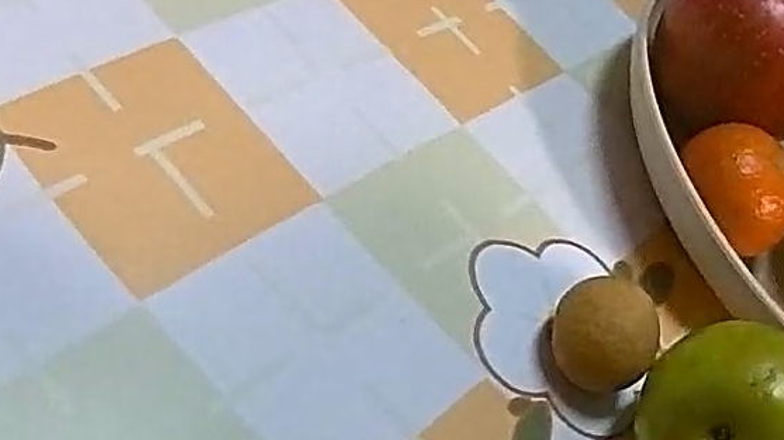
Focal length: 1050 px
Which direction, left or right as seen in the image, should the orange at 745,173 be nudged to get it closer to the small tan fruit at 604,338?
Left
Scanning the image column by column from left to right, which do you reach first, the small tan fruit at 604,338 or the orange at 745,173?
The small tan fruit
